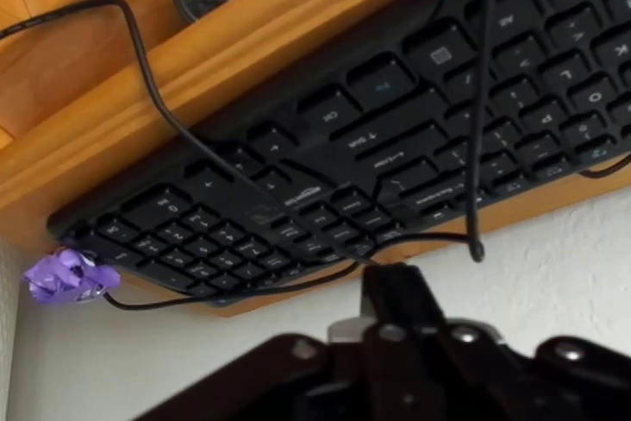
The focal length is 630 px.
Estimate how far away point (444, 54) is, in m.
0.223
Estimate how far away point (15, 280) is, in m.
0.589
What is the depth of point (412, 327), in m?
0.133
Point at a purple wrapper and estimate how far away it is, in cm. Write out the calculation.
Position in the image: (67, 279)
Opposite edges: (69, 248), (72, 302)
Size in the image = sqrt((72 - 69)**2 + (302 - 248)**2) = 54 px
Physical size ~ 2.9 cm
Depth = focal length * physical size / size in the image = 630 * 2.9 / 54 = 33.8 cm
